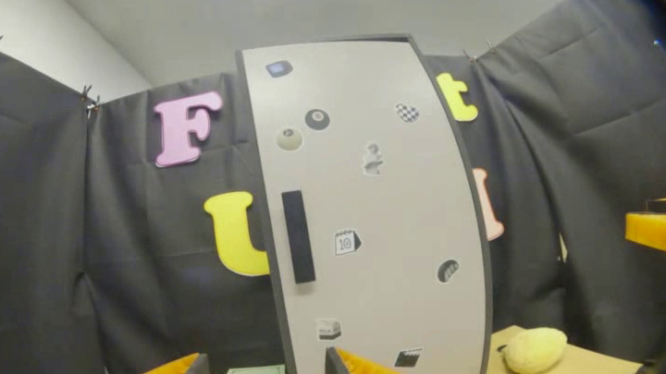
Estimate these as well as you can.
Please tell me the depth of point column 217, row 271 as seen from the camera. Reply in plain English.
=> The range from the camera to point column 217, row 271 is 88.8 cm.
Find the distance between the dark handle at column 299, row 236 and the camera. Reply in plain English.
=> Looking through the camera, the dark handle at column 299, row 236 is about 47.4 cm away.
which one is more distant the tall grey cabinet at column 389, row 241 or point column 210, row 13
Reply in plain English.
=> Out of the tall grey cabinet at column 389, row 241 and point column 210, row 13, the one further from the camera is point column 210, row 13.
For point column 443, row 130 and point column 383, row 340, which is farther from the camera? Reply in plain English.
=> Between point column 383, row 340 and point column 443, row 130, the one that lies farther from the camera is point column 443, row 130.
